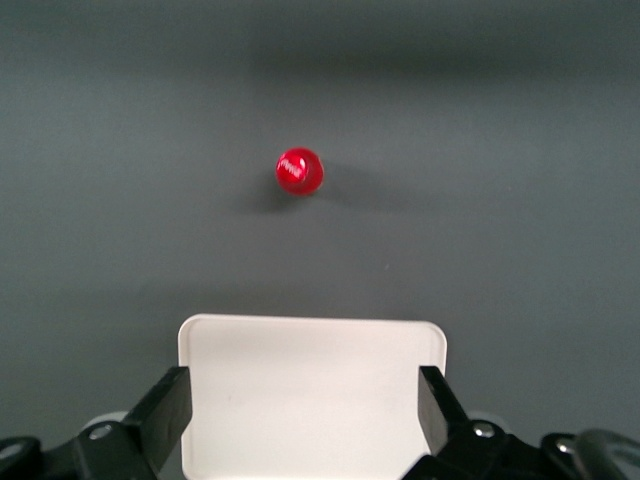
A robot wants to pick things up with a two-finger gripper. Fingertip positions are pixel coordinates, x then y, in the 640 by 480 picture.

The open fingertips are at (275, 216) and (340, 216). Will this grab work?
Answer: No

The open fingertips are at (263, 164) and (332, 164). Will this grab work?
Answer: Yes

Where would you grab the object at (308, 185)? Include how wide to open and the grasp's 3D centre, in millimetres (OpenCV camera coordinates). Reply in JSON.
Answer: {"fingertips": [[276, 206], [321, 136]], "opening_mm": 89, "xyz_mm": [-27, -74, 416]}

